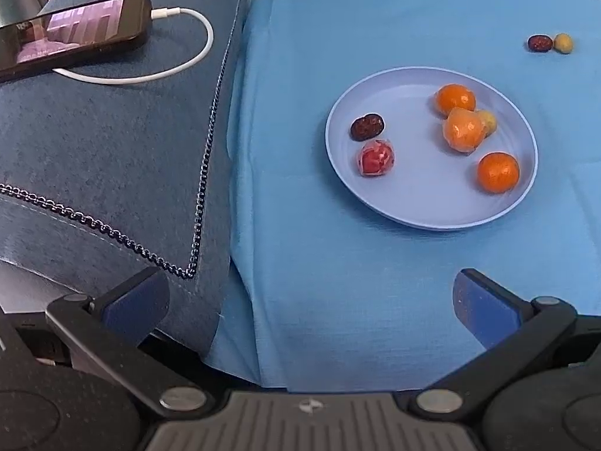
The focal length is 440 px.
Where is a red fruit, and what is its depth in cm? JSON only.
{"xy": [376, 157], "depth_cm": 37.5}
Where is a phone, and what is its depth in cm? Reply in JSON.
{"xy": [90, 32], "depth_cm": 28.4}
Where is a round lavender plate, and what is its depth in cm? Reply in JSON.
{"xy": [428, 191], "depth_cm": 37.5}
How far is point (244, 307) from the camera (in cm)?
31.0
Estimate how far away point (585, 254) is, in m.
0.32
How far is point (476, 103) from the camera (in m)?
0.43
